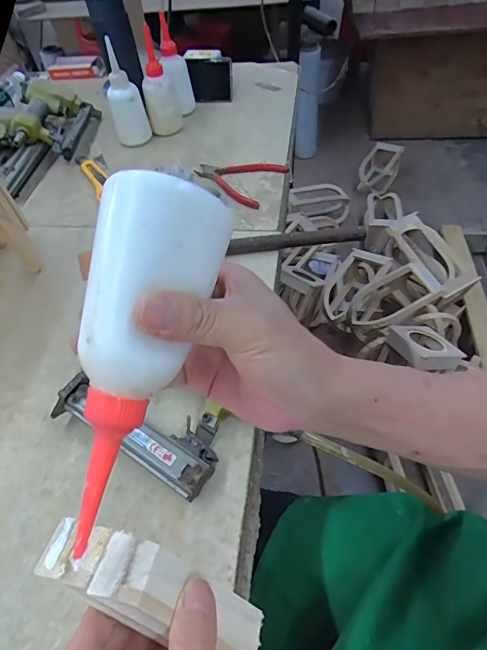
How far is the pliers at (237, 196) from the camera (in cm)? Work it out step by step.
Edges: (194, 172), (289, 172)
Physical size across the view: about 15.5 cm
Size in the image = 289 - 194 = 95 px
Focal length: about 420 px
Depth = focal length * physical size / size in the image = 420 * 15.5 / 95 = 68.5 cm
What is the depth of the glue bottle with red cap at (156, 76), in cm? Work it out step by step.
Edges: (144, 22), (171, 135)
Physical size across the view: about 21.2 cm
Size in the image = sqrt((171 - 144)^2 + (135 - 22)^2) = 116 px
Depth = focal length * physical size / size in the image = 420 * 21.2 / 116 = 76.8 cm
